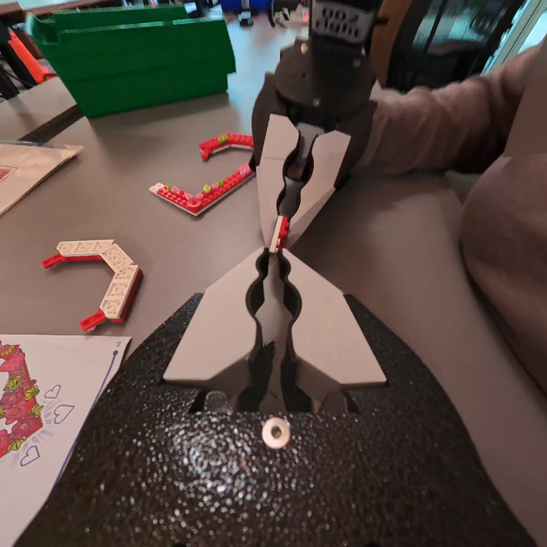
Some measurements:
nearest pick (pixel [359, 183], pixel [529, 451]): Pixel [529, 451].
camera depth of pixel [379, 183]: 28.8 cm.
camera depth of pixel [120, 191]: 27.4 cm.
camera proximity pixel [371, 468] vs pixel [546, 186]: Pixel [371, 468].
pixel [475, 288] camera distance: 19.8 cm.
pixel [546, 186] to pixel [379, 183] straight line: 15.4 cm.
